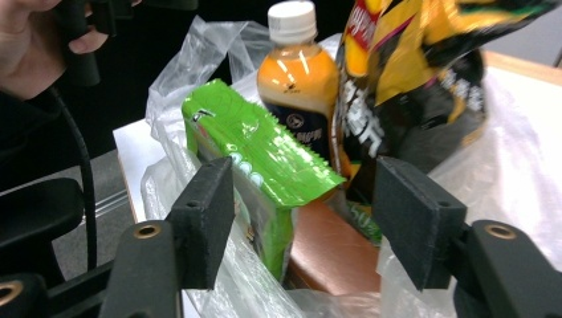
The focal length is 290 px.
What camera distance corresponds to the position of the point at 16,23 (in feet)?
0.66

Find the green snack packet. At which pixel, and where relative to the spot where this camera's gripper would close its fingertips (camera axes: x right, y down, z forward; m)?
(256, 155), offset (-0.020, -0.008, 0.027)

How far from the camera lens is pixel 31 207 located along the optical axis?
30.9cm

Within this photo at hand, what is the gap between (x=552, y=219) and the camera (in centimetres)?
22.7

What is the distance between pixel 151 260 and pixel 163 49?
125.0cm

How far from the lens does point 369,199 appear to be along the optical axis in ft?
0.60

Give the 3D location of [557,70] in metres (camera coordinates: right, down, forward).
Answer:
(0.389, -0.124, 0.403)

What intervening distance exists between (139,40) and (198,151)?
1.10 m

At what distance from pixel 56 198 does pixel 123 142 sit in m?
0.11

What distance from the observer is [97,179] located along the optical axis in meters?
1.37

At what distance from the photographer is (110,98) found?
117.2 centimetres

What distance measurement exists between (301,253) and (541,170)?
0.25m

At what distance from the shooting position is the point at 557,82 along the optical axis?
0.37 m

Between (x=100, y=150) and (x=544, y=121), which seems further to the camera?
(x=100, y=150)

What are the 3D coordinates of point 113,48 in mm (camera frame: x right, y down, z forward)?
(-621, -411, 1063)

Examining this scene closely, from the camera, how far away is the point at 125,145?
386 millimetres

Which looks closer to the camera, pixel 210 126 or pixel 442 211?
pixel 442 211

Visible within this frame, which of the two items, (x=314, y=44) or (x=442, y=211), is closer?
(x=442, y=211)
